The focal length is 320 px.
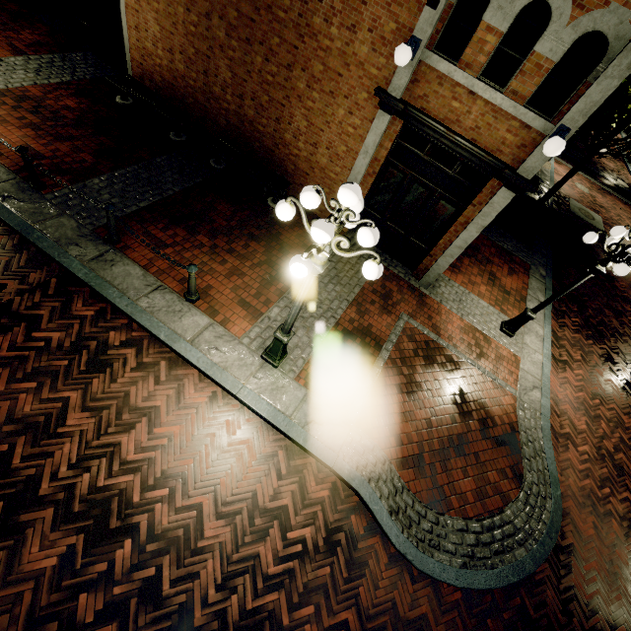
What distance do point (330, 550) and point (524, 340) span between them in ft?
24.6

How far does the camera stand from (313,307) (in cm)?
700

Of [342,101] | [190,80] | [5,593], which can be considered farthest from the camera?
[190,80]

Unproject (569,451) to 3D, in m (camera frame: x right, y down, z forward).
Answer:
(5.81, 3.10, 7.21)

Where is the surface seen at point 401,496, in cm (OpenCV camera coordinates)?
(146, 306, 534)

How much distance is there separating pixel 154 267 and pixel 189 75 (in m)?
5.82

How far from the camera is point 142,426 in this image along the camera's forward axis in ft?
15.6

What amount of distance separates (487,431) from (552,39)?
276 inches

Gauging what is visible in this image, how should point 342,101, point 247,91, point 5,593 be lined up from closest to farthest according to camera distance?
1. point 5,593
2. point 342,101
3. point 247,91

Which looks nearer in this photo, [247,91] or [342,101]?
[342,101]

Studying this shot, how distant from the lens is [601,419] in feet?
26.9

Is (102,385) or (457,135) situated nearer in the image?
(102,385)

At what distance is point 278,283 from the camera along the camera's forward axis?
7098 millimetres

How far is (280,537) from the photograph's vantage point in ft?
14.8

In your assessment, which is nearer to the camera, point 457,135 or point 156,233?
point 457,135

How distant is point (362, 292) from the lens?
25.7ft

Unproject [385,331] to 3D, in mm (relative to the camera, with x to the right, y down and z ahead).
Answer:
(1634, 377, 7312)

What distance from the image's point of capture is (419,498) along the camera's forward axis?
5469 mm

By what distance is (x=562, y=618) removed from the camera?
5.12 m

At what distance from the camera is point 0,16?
9641mm

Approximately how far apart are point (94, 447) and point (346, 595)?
4.09 metres

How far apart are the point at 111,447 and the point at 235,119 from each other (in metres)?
8.23

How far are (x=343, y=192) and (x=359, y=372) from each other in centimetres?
410
